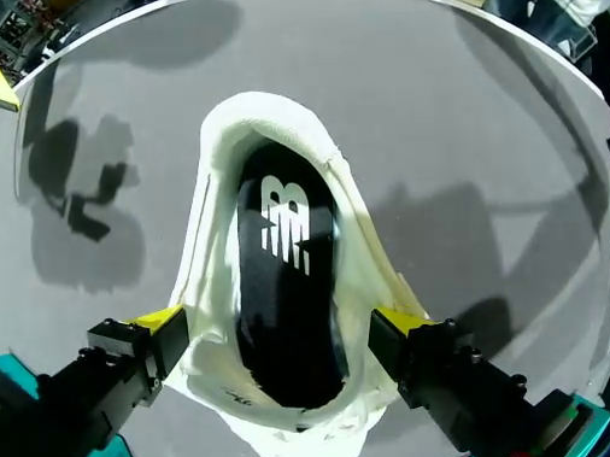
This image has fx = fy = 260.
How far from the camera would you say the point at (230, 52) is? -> 210 millimeters
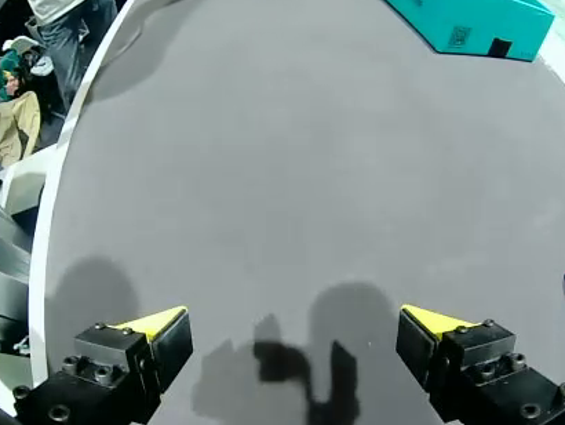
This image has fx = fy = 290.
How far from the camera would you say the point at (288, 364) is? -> 222 millimeters
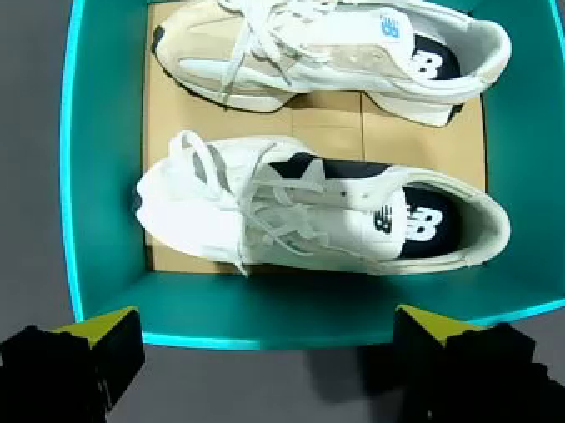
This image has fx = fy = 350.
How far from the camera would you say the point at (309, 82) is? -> 251 millimeters
